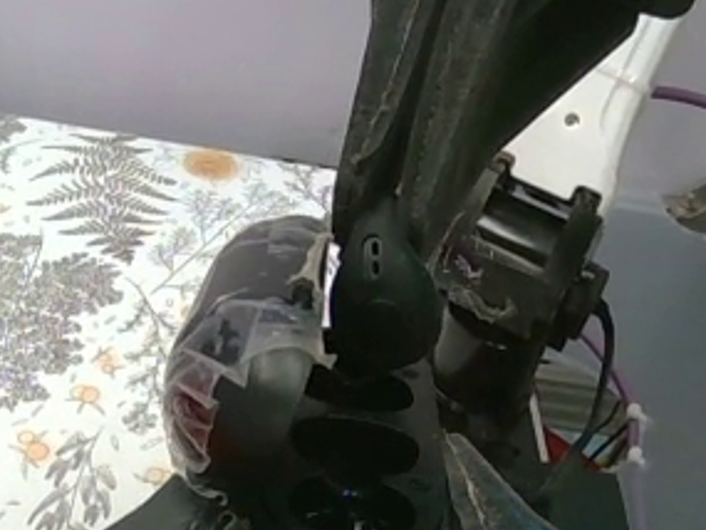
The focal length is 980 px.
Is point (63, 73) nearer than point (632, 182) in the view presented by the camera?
Yes

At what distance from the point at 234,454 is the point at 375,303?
0.034 meters

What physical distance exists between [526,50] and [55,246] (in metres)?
0.499

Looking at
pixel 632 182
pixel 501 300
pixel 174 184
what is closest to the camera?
pixel 501 300

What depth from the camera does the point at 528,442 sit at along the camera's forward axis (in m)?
0.554

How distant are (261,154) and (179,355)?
2.298 feet

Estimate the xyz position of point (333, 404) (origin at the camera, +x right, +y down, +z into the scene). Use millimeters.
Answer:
(-2, 18, 122)

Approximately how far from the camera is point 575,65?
173 mm

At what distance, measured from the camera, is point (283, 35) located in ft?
2.437

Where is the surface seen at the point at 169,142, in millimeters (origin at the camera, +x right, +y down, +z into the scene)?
(-147, -97, 790)

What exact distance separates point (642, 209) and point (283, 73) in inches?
12.35

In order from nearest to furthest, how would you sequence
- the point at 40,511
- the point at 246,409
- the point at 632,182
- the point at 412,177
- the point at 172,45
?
the point at 246,409 < the point at 412,177 < the point at 40,511 < the point at 172,45 < the point at 632,182

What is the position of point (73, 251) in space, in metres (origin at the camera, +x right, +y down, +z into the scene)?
(-0.176, -0.008, 0.614)

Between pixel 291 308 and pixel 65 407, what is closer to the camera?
pixel 291 308

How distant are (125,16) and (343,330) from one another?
653mm

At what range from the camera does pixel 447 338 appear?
533mm

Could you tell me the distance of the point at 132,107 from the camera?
0.773 m

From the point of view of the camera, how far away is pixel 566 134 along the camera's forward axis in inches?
18.73

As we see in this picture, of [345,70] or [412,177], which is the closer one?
[412,177]

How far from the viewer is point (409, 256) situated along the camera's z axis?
0.438 ft

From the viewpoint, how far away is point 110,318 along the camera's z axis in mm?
572

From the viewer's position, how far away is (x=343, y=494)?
4.25 inches

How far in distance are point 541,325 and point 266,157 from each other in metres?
0.330
